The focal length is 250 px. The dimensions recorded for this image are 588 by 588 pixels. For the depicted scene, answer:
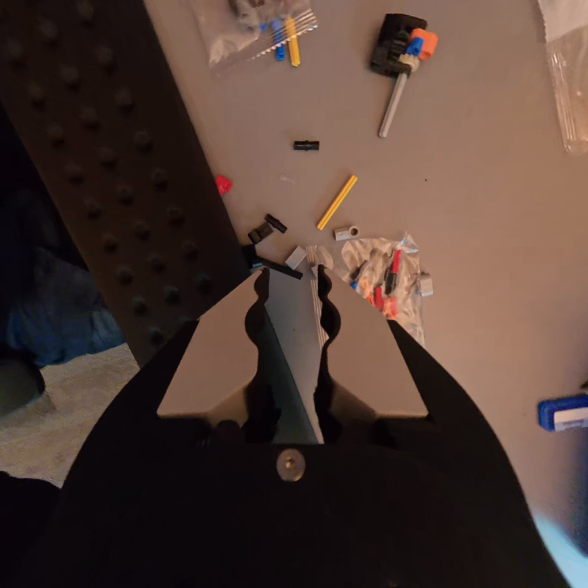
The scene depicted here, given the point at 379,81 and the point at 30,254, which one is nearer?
the point at 379,81

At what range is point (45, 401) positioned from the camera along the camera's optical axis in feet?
3.36

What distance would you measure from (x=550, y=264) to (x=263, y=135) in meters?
0.21

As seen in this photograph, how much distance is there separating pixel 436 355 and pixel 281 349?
11.4 centimetres

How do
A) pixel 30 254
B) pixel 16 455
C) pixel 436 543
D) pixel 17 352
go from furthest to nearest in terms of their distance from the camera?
pixel 16 455, pixel 17 352, pixel 30 254, pixel 436 543

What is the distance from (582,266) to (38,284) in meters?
0.49

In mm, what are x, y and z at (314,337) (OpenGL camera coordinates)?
(15, -32, -181)

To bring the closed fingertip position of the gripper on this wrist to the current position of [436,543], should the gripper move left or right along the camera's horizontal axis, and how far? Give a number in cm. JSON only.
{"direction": "right", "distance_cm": 2.3}

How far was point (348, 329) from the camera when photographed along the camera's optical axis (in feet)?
0.29

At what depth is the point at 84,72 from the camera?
5.34 inches

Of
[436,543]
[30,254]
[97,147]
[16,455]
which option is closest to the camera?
[436,543]

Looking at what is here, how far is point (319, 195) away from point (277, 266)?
0.05 metres

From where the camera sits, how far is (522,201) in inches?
6.25

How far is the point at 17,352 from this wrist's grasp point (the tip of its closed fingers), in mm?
393

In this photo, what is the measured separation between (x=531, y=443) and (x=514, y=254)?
150 mm

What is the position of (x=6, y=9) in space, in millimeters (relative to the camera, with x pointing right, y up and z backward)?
(-152, 151, -131)

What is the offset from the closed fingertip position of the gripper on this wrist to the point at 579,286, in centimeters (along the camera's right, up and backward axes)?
(19.3, -1.0, -1.5)

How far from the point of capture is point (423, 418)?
2.45 inches

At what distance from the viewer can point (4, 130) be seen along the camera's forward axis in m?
0.21

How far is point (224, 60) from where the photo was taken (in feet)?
0.47

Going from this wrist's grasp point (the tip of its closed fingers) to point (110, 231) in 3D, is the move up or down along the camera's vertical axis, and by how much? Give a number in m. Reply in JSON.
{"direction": "up", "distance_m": 0.024}

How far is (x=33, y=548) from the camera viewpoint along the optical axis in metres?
0.15

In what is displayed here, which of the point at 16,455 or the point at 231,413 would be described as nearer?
the point at 231,413

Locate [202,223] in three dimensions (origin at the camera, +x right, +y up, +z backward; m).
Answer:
(-0.056, 0.043, -0.150)

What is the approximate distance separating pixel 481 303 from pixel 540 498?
175 millimetres

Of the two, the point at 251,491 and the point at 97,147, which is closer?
the point at 251,491

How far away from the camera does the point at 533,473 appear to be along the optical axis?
19.6 centimetres
